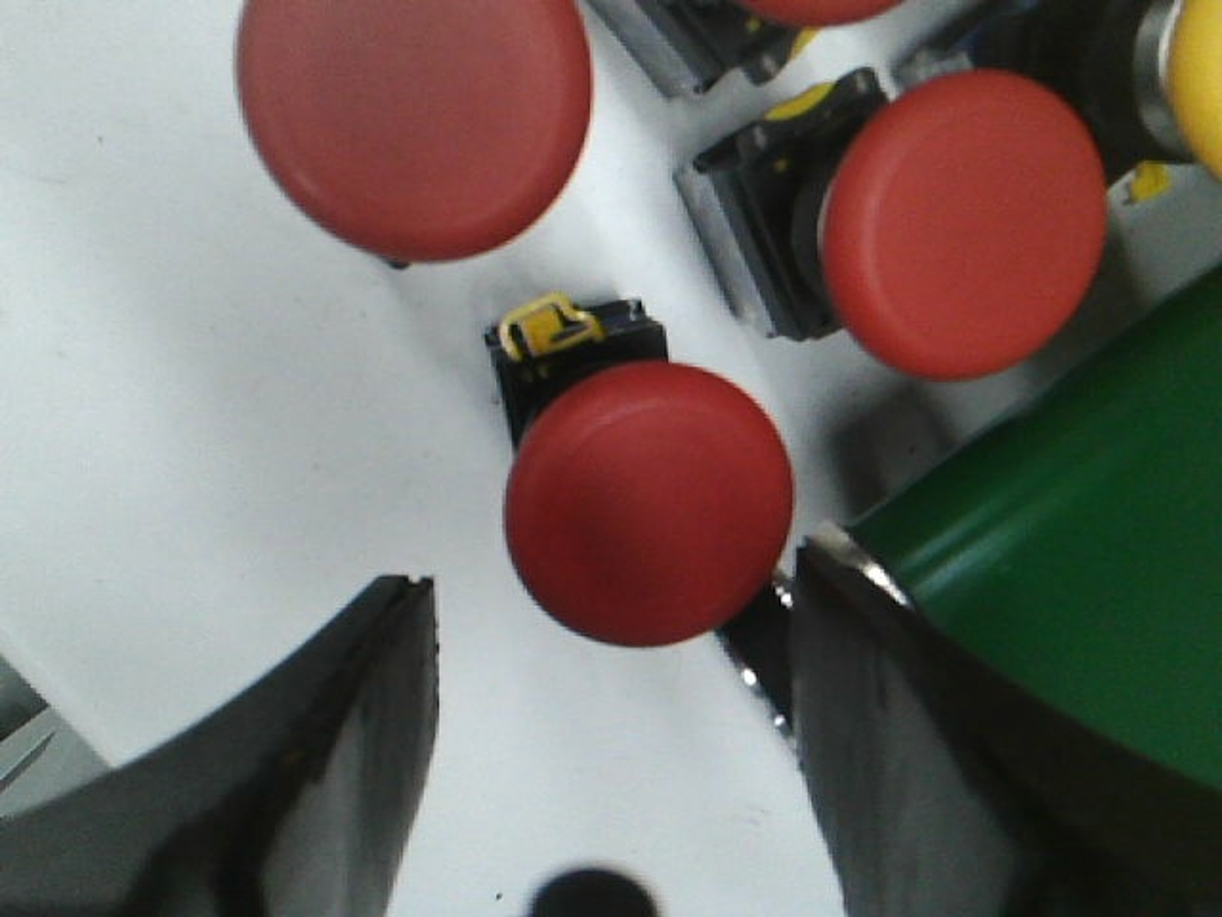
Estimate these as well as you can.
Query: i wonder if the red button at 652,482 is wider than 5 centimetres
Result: Nope.
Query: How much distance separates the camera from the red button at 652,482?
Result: Approximately 118 millimetres.
